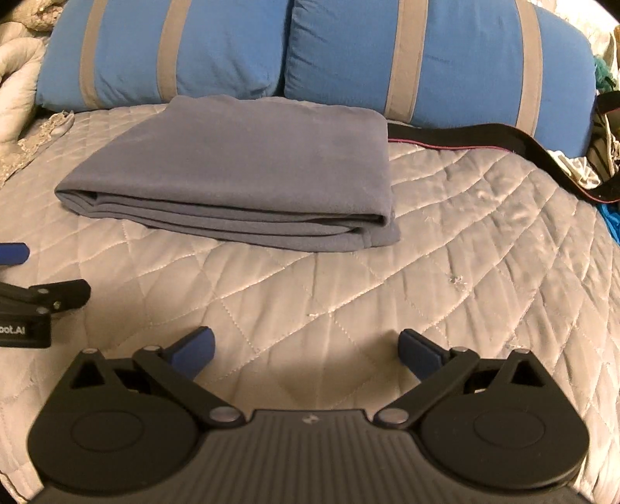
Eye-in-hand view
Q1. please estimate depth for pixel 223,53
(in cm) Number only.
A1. 35.6

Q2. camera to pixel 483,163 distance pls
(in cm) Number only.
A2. 31.3

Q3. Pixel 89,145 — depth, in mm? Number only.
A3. 326

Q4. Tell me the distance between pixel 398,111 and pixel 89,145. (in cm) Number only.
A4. 48.9

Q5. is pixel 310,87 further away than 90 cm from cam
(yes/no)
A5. no

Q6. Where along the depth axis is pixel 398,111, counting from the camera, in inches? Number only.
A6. 15.1

